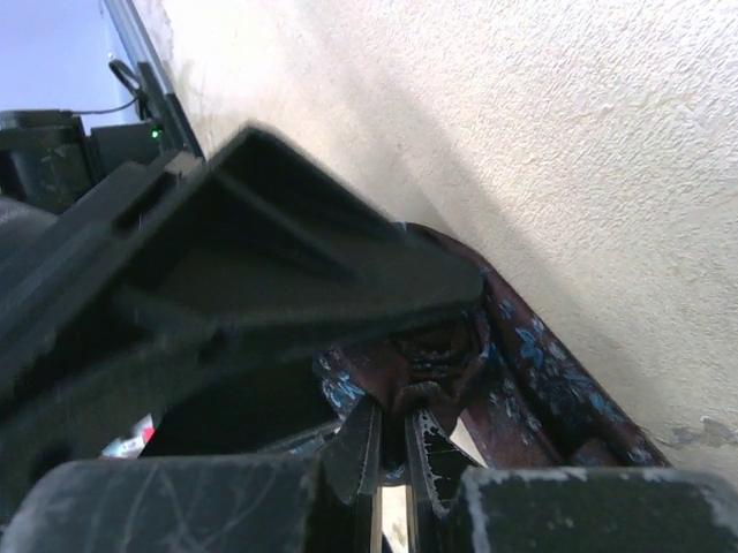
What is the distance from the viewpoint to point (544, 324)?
5.43 inches

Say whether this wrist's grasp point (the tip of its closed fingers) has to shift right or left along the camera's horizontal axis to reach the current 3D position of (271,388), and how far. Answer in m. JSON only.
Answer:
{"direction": "left", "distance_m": 0.040}

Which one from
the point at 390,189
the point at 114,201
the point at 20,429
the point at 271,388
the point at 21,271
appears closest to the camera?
the point at 20,429

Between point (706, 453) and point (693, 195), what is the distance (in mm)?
58

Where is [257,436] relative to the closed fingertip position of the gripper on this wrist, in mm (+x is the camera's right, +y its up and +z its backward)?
(-43, -13, -15)

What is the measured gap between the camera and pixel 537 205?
13.0cm

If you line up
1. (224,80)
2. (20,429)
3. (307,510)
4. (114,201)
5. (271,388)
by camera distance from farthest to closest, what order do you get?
(224,80) → (271,388) → (114,201) → (20,429) → (307,510)

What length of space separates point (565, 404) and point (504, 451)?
33 mm

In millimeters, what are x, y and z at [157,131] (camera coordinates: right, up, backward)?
(-195, 134, -479)

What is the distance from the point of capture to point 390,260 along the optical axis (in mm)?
141

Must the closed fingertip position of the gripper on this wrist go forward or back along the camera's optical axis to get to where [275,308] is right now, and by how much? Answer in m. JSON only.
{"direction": "back", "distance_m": 0.027}

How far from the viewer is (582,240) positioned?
0.120m

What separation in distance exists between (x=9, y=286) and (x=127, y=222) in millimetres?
29

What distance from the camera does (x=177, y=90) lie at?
18.15 inches

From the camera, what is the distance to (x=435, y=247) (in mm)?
149

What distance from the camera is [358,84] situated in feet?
0.632

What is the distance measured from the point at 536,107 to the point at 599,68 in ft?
0.064

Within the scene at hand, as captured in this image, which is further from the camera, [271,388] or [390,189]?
[390,189]

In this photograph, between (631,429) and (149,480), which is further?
(631,429)

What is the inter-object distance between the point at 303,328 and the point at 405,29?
0.105 m

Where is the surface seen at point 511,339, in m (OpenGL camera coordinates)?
(0.042, -0.018, -0.144)

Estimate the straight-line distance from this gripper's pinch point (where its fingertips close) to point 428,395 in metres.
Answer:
0.013

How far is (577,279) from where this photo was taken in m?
0.125

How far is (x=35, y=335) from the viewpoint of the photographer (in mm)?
87

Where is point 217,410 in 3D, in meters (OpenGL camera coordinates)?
(-0.048, -0.043, -0.161)

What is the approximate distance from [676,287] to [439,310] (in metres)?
0.058

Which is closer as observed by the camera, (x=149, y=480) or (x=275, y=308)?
(x=149, y=480)
